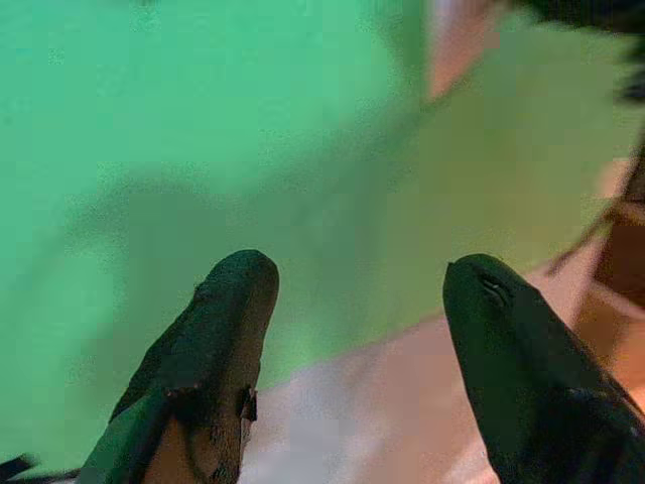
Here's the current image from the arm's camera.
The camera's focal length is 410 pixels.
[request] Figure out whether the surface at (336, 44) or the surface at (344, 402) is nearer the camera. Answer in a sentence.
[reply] Looking at the surface at (344, 402) and the surface at (336, 44), what sits nearer the lens is the surface at (336, 44).
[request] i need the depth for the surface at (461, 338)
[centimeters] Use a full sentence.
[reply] The camera's distance to the surface at (461, 338) comes out to 8.9 centimetres.
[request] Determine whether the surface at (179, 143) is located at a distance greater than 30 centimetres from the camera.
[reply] no
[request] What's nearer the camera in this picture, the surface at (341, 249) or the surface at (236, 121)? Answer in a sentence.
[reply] Comparing the surface at (341, 249) and the surface at (236, 121), the smaller distance from the camera belongs to the surface at (236, 121).
